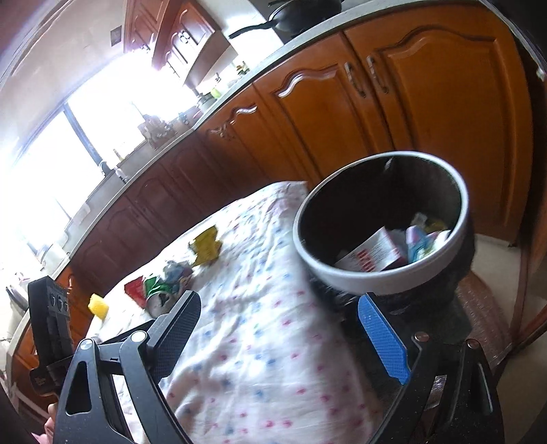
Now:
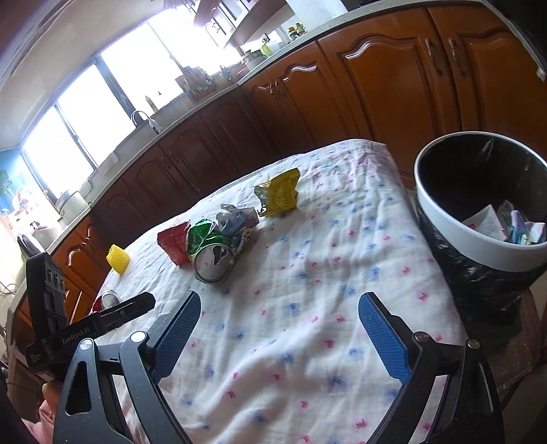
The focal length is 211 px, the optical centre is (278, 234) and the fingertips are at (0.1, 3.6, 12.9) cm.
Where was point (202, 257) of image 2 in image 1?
[152, 302]
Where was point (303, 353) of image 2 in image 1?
[207, 364]
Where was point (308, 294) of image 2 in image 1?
[217, 324]
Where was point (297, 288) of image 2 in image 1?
[210, 320]
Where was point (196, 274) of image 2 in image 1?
[150, 315]
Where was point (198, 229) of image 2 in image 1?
[150, 280]
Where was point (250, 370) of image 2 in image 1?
[180, 377]
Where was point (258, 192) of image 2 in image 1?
[190, 248]
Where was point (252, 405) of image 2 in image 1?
[183, 401]
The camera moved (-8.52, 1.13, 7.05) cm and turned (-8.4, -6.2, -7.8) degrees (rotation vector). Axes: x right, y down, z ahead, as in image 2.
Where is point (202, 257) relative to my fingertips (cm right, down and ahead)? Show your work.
Match in image 1: (152, 302)
Lens distortion: too large to triangulate
Depth ~ 22.0 cm
Right of the camera ~ -8.3 cm
Down from the camera ~ 2.5 cm
Offset = (right, down, depth) - fingertips = (-8.3, 2.5, 22.0) - (0.1, 3.6, 12.9) = (-8.4, -1.1, 9.1) cm
Would closing now pinch that exact spot? no
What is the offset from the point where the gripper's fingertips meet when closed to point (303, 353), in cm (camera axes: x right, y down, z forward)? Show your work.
Match in image 1: (207, 364)
Lens distortion: too large to triangulate
Depth ~ 13.1 cm
Right of the camera ~ 1.8 cm
Down from the camera ~ 8.4 cm
Offset = (right, down, depth) - fingertips = (1.8, 8.4, 13.1) - (0.1, 3.6, 12.9) = (1.7, 4.8, 0.2) cm
Would closing now pinch that exact spot? no
